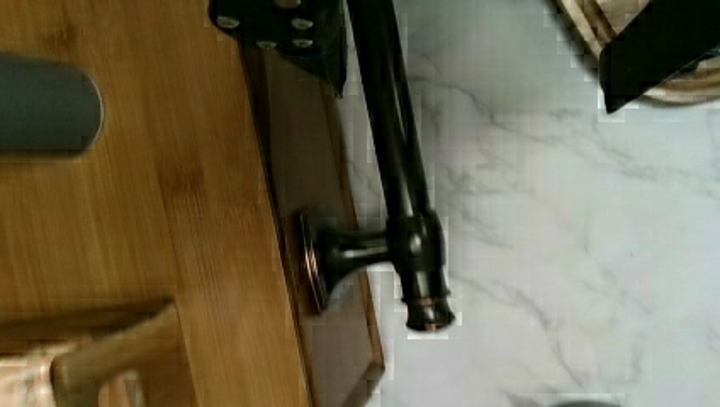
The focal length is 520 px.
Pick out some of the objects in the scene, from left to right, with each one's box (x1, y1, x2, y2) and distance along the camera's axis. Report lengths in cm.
dark gray cylinder: [0, 53, 104, 153]; 20.9 cm
wooden drawer: [0, 0, 382, 407]; 22.3 cm

